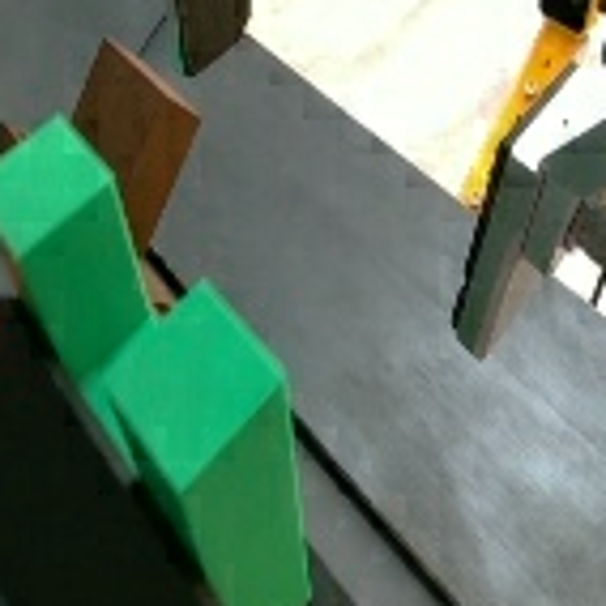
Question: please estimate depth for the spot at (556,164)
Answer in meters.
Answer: 0.099

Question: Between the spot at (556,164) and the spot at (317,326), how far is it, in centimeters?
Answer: 35.4

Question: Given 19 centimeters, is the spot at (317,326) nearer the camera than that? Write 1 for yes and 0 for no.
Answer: 0

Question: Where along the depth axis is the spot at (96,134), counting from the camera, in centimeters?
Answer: 36.2

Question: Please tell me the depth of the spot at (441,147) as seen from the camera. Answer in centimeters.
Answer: 58.9

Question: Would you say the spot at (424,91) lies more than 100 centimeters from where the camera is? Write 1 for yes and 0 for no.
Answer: 0

